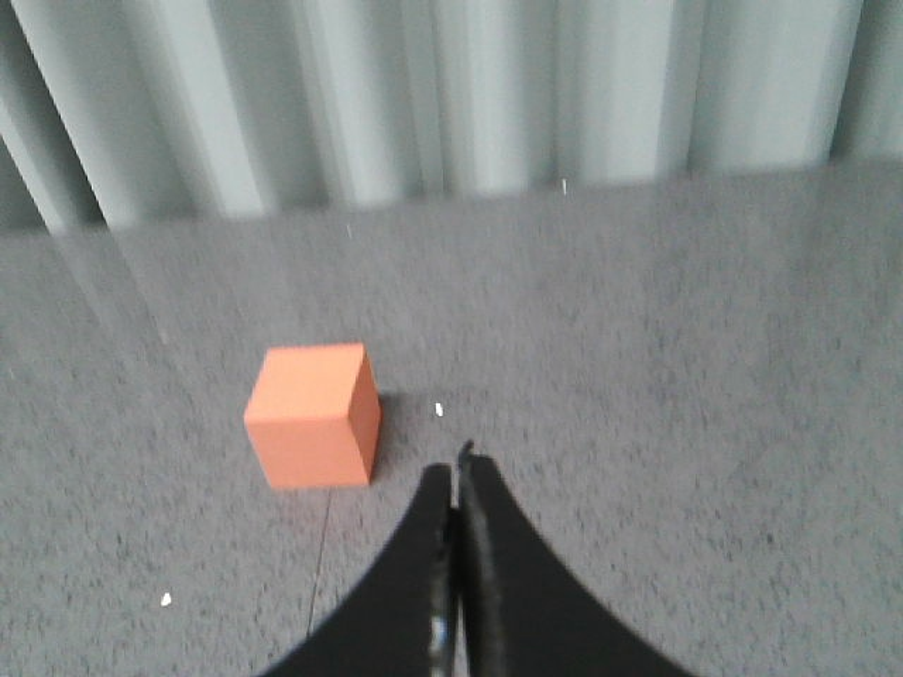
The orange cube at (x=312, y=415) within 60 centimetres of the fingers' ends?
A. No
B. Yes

B

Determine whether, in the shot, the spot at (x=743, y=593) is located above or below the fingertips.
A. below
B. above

A

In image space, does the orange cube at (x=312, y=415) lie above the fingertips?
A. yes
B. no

A

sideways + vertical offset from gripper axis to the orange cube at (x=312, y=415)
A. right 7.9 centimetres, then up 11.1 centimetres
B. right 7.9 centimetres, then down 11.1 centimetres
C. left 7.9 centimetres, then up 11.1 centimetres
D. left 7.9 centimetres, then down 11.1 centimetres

D

